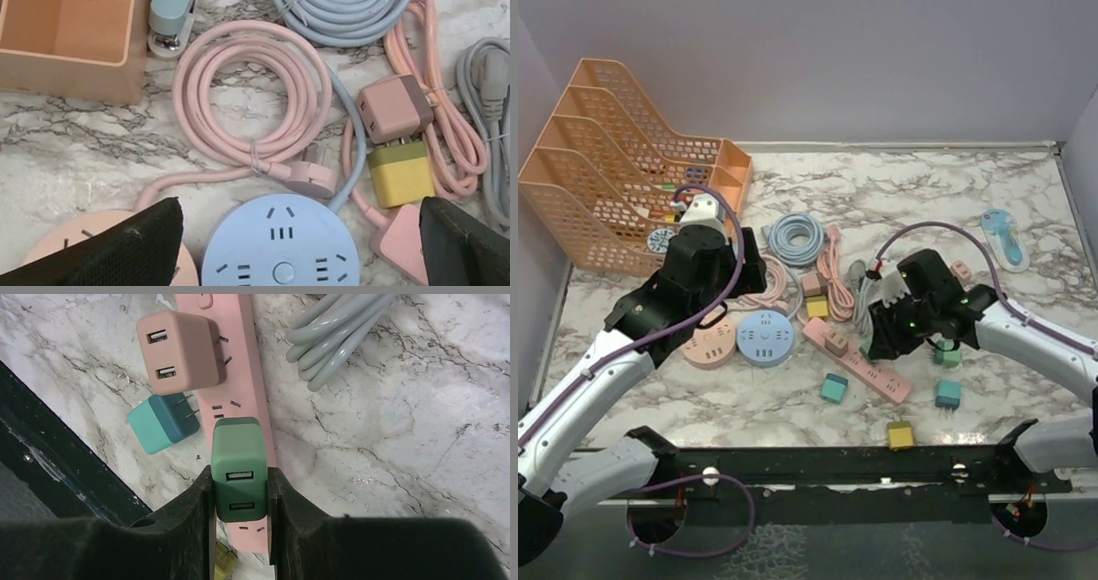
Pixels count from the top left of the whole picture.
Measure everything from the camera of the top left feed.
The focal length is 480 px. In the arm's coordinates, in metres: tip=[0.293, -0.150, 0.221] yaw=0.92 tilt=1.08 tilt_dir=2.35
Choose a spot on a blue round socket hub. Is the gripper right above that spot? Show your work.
Blue round socket hub: at (283, 275)
Where the gripper would land: (239, 224)
Offset right in the image: about 0.030 m
Offset up in the image: about -0.033 m
Image right, in the arm's axes = (cos(yaw), sin(yaw)) = (cos(0.92), sin(0.92)) = (0.606, 0.796)
Image up, in the arm's axes = (-sin(yaw), cos(yaw)) = (-0.796, 0.606)
Move = offset right * image right + offset up * image up = 0.030 * (0.606, 0.796) + (-0.033) * (-0.796, 0.606) = (0.044, 0.004) m
Target = tip + move = (0.293, -0.150) + (0.044, 0.004) = (0.337, -0.146) m
Distance to move = sqrt(0.044^2 + 0.004^2) = 0.044 m
Lined up (within 0.02 m)? 0.044 >= 0.02, so no
